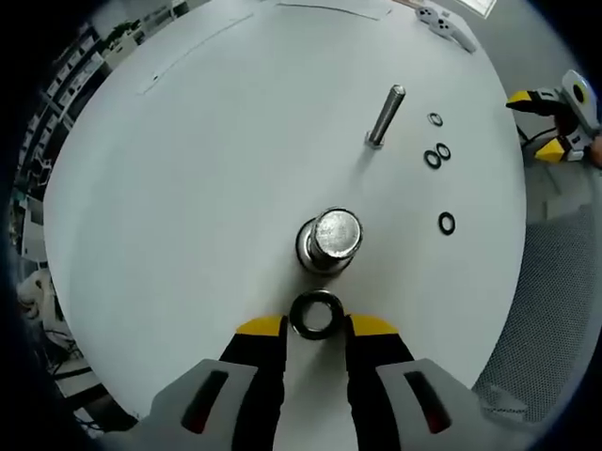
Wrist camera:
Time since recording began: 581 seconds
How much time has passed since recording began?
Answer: 581 seconds
How much extra depth does the washer at (316, 315) have over the stud at (331, 238), in inches?
Answer: 2.4 inches
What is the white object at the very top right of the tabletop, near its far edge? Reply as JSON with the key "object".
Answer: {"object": "game controller"}
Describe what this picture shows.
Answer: A gripper with yellow-tipped fingers holds a ring beside a thick metal cylinder on a white table, with a thin upright metal pin, several small dark rings and another gripper nearby.
